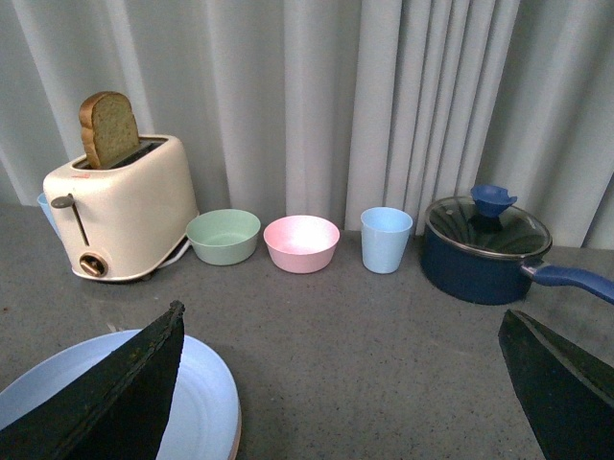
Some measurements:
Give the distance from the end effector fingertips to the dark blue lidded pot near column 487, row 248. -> 44.5 centimetres away.
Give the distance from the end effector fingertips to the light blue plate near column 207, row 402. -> 31.5 centimetres away.
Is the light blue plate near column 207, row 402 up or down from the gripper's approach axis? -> For pointing at the light blue plate near column 207, row 402, the required vertical shift in the tool frame is down.
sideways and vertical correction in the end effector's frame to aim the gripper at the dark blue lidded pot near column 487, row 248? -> Move the gripper 22.1 centimetres to the right and 18.9 centimetres down.
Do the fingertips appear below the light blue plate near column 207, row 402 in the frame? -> No.
